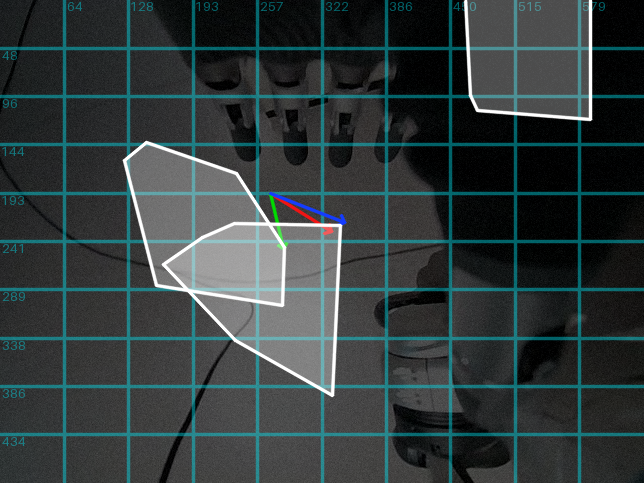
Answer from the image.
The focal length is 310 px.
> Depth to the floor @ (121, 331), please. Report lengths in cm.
69.5
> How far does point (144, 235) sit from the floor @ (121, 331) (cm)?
23.4
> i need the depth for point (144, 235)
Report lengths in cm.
77.4
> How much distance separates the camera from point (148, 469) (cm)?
63.6
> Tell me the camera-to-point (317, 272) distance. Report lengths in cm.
65.8
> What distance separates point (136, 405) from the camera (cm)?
66.2
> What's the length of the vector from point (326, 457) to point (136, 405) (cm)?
41.3
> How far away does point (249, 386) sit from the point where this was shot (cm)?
63.4
